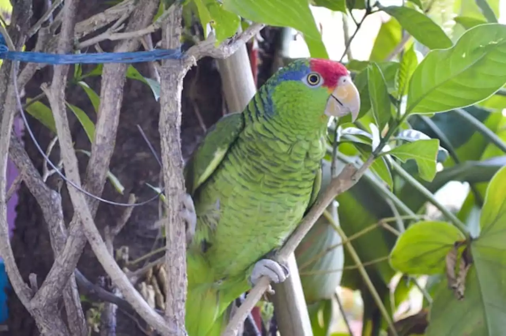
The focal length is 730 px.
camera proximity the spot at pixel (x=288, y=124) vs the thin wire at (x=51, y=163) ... The thin wire at (x=51, y=163)
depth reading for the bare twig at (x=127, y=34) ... 525 mm
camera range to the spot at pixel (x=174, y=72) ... 532 mm
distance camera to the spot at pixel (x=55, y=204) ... 569 mm
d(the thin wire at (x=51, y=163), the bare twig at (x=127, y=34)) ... 106 mm
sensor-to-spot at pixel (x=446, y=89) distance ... 577 mm
